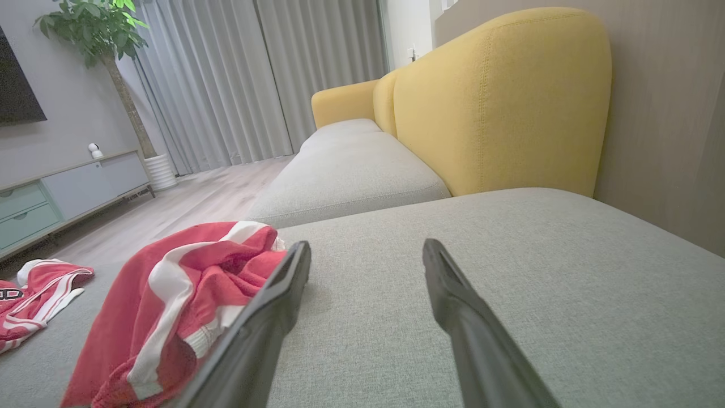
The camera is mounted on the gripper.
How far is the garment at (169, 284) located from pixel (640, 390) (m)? 0.353 metres
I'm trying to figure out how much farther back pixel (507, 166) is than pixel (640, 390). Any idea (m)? 0.444 metres
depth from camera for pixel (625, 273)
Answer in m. 0.262 metres
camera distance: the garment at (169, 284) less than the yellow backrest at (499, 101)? Yes
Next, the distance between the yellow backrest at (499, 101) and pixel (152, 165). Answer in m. 3.548 metres
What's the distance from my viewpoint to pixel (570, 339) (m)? 0.213 metres
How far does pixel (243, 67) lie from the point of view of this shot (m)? 3.394 metres
